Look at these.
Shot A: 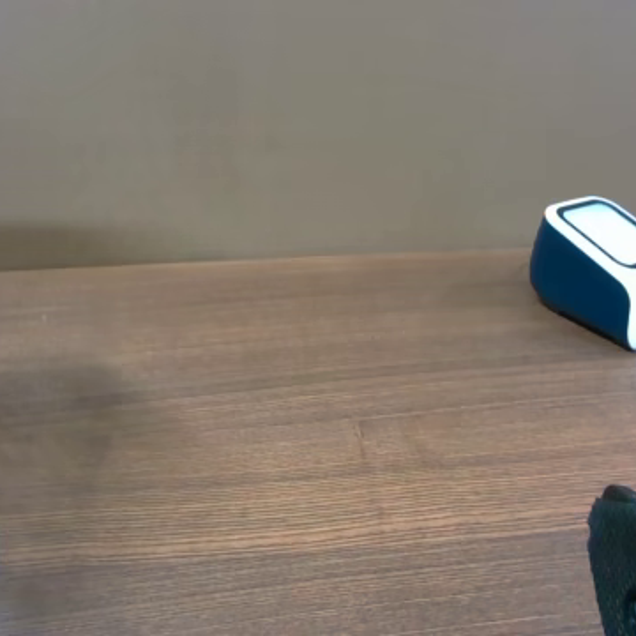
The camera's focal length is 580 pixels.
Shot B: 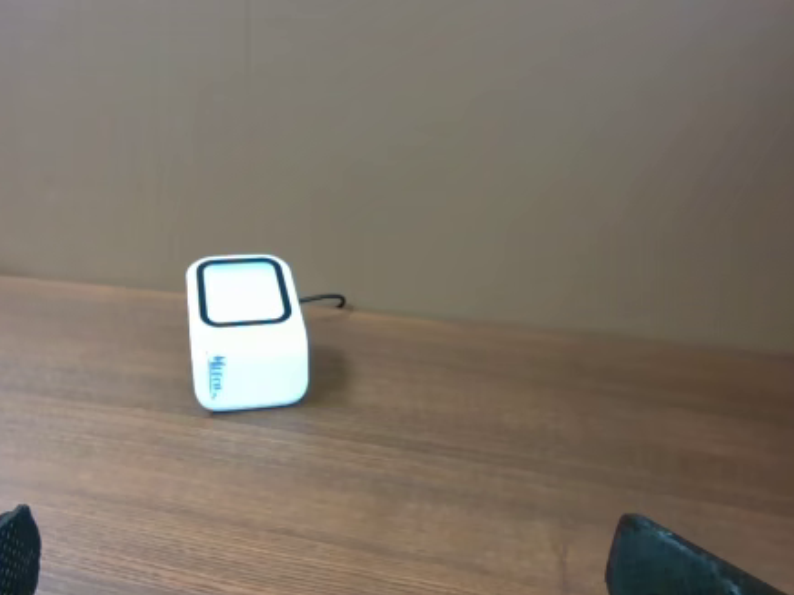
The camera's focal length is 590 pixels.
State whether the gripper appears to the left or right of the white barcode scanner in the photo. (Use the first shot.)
Left.

